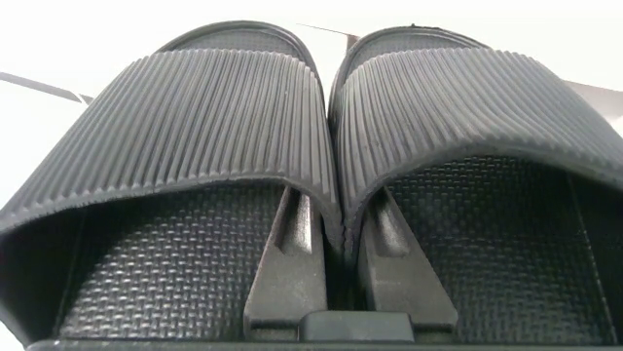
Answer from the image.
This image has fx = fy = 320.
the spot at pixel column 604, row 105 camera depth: 285 mm
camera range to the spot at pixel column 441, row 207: 108 mm
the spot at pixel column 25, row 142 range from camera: 1290 mm
